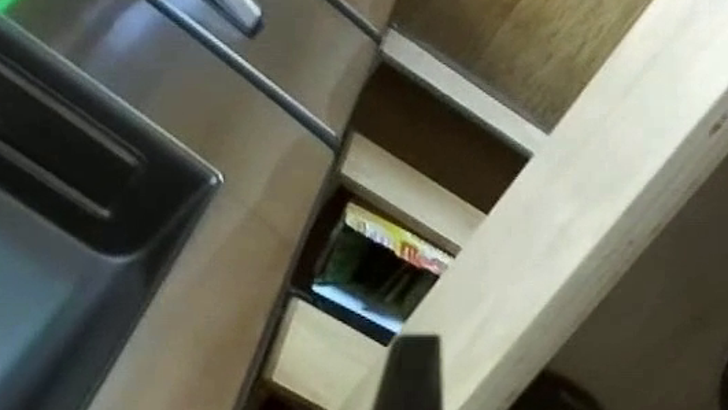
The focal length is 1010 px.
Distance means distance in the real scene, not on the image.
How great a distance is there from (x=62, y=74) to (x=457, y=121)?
33.88 inches

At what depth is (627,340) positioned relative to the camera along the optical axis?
0.366 meters

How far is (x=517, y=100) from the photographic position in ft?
5.168

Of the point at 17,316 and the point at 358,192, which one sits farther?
the point at 358,192

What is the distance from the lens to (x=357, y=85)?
788 millimetres

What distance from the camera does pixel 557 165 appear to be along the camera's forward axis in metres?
0.327

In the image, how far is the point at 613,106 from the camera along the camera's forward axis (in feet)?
1.018

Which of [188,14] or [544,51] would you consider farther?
[544,51]

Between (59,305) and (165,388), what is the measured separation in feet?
0.520

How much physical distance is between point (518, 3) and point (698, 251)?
1.212 meters

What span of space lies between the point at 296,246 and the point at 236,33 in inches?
7.89

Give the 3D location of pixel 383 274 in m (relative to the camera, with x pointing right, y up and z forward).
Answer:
(0.020, -0.067, 0.967)

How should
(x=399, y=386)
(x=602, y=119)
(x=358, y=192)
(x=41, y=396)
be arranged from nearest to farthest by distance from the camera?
(x=399, y=386)
(x=602, y=119)
(x=41, y=396)
(x=358, y=192)

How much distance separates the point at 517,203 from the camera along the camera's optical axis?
34.6 centimetres

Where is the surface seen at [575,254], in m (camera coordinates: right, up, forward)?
(0.057, -0.013, 0.268)

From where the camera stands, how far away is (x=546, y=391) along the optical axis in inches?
14.17

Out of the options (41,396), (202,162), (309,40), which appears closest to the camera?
(41,396)

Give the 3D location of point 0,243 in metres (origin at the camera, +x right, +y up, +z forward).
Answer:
(-0.185, -0.021, 0.556)

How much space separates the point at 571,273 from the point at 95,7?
42.0 cm

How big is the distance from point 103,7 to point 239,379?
0.265 metres

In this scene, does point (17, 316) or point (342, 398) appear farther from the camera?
point (342, 398)

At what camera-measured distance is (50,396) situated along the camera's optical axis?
18.25 inches

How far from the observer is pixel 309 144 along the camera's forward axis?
2.177 ft
